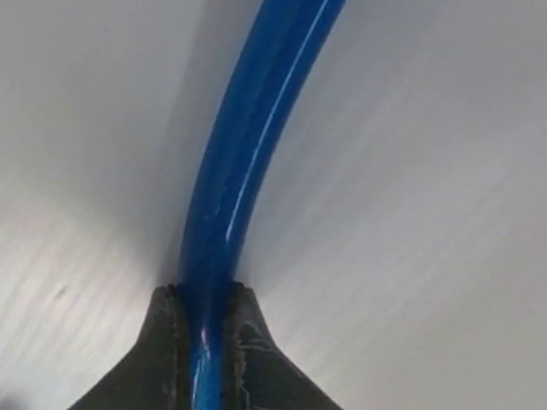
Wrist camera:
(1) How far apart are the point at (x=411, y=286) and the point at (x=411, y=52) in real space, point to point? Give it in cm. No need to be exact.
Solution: 5
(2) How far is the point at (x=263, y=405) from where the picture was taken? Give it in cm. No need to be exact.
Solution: 8
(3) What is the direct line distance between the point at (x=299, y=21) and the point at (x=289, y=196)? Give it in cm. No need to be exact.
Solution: 4
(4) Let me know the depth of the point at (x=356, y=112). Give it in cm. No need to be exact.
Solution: 13
